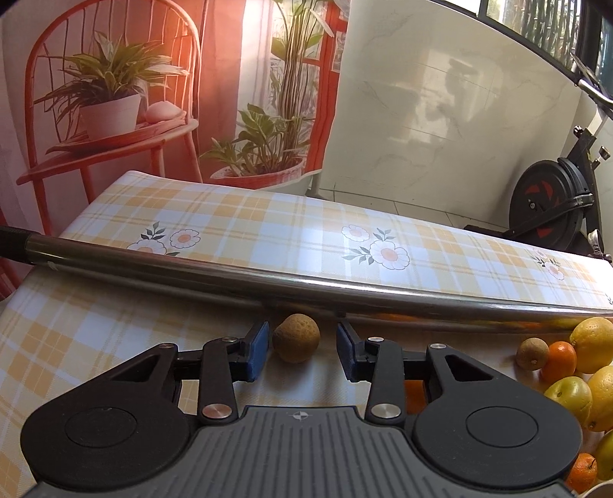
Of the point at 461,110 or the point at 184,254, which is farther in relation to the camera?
the point at 461,110

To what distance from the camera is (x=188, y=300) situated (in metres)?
0.18

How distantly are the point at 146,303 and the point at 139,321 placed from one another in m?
0.01

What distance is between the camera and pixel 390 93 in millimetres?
995

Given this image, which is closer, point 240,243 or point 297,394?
point 297,394

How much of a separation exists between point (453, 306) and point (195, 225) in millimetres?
225

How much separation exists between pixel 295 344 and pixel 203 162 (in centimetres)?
68.5

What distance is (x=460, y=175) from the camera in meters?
1.21

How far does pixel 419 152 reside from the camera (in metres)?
1.16

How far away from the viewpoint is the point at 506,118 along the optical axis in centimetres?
97.4

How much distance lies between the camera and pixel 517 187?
3.523ft

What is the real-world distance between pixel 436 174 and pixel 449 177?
75 mm

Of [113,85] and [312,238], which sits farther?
[113,85]

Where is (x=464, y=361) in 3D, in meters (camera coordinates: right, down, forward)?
(0.054, 0.034, 0.080)

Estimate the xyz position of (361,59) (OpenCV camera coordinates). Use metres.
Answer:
(0.237, -0.784, 0.908)

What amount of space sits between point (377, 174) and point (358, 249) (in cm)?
110.8

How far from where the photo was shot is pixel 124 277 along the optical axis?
0.566ft

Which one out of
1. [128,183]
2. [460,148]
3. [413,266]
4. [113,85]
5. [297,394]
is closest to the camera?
[297,394]

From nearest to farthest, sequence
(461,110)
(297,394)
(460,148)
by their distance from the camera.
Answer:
1. (297,394)
2. (461,110)
3. (460,148)

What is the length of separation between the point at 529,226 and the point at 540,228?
6.4 centimetres

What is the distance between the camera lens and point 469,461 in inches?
1.53

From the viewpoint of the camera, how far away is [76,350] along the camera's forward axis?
137 millimetres

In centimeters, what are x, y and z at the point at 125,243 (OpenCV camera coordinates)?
(-15.6, -1.4, 22.0)
